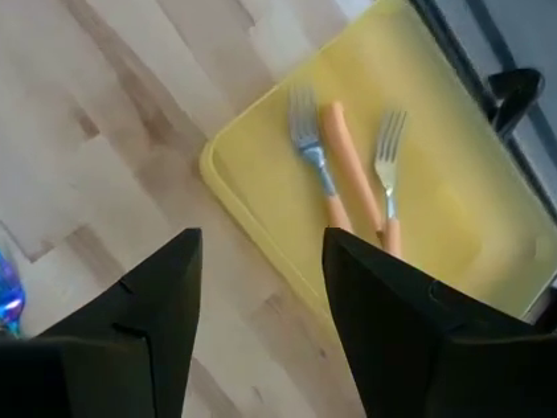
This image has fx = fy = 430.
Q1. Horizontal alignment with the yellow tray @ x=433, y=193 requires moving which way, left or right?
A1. Right

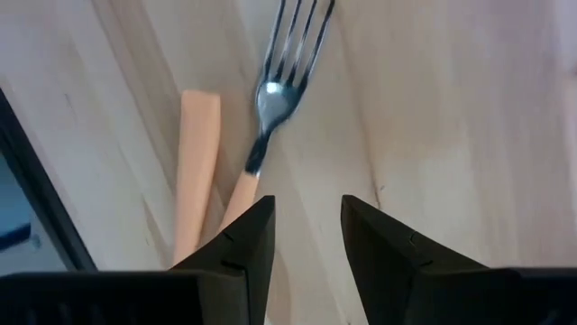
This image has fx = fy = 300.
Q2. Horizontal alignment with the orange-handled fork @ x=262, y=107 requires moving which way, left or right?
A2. Left

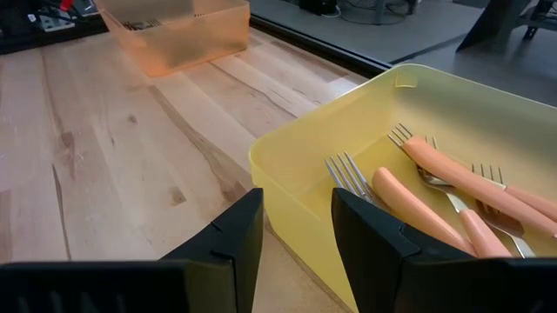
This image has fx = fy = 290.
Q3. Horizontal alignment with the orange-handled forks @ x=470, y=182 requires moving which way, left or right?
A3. Right

